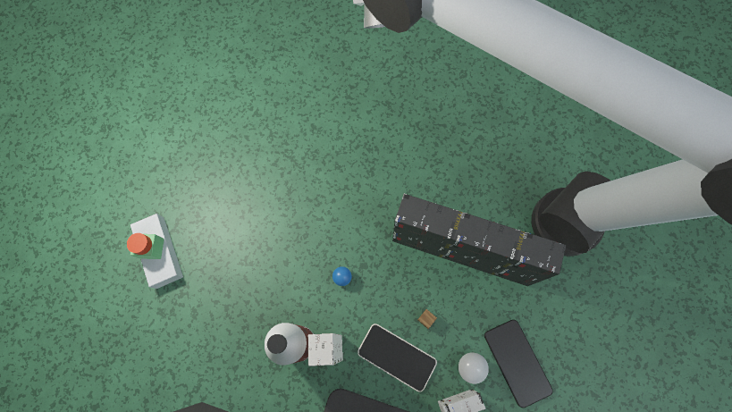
The vector from the box @ (461,405) to the cylinder @ (139,243) has a length of 68.0 cm.
The box @ (461,405) lies at roughly 85.3 cm from the camera.
The photo places the cylinder @ (139,243) at a depth of 93.1 cm.
Comparing the surface at (628,334) with the surface at (315,340), the object at greater depth is the surface at (628,334).
The real-world distance between the surface at (577,168) and the block @ (427,318) is approximately 47.4 cm.
